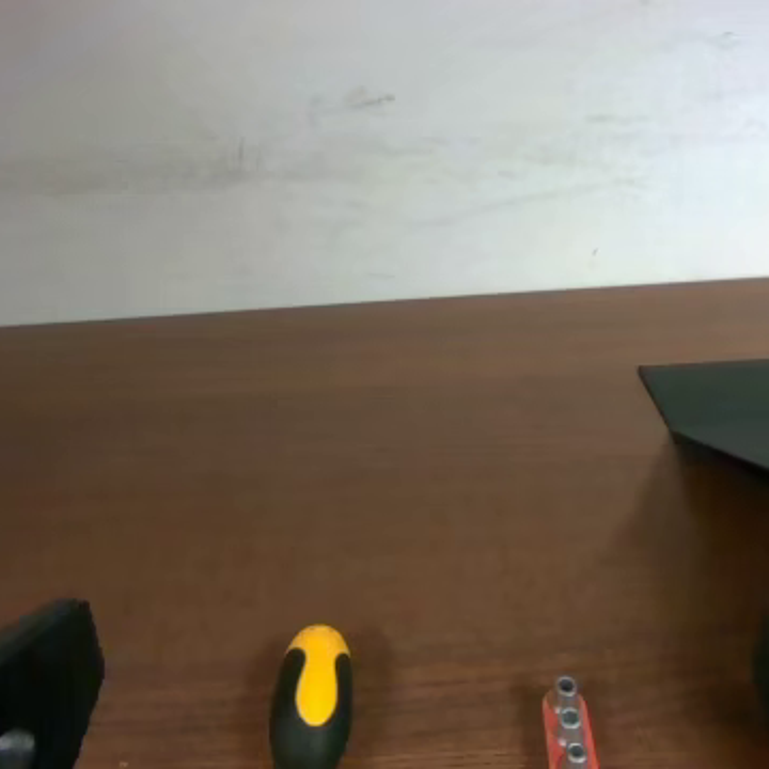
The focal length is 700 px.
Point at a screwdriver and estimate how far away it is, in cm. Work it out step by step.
Position in the image: (312, 695)
Opposite edges: (274, 696), (351, 696)
Size in the image = 351 - 274 = 77 px
Actual size: about 2.7 cm
Depth = focal length * actual size / size in the image = 700 * 2.7 / 77 = 24.5 cm
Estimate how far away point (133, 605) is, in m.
0.326
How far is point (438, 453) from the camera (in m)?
0.421
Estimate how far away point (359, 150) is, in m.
0.556
